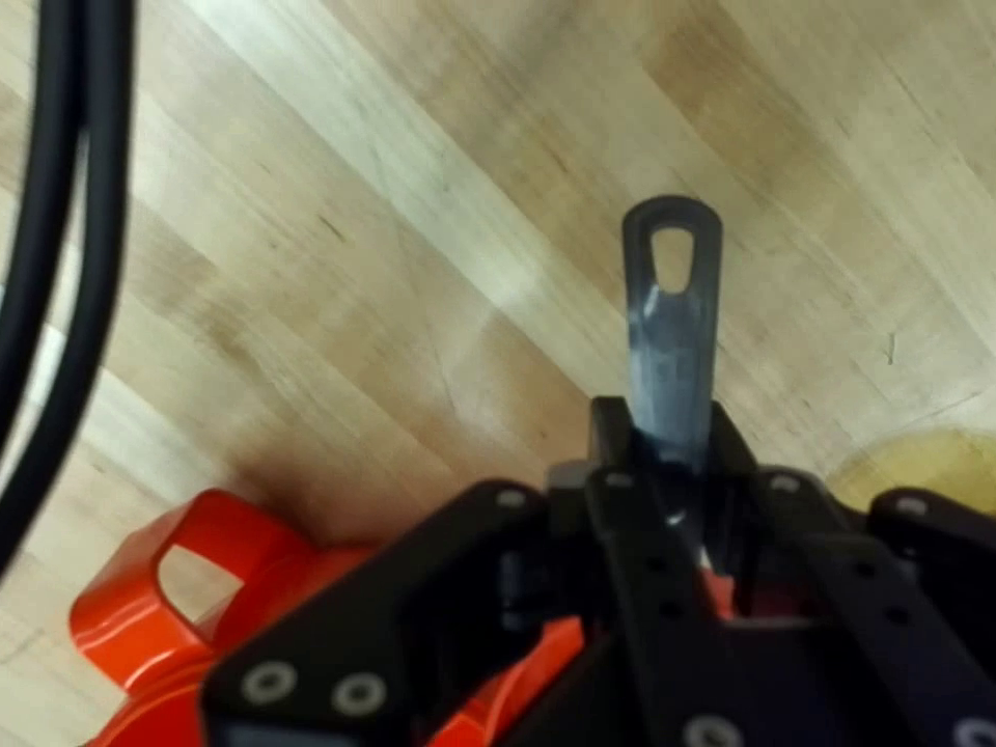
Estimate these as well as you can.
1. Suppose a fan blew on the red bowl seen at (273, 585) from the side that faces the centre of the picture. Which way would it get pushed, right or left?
left
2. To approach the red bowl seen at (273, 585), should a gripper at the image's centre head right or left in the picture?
left
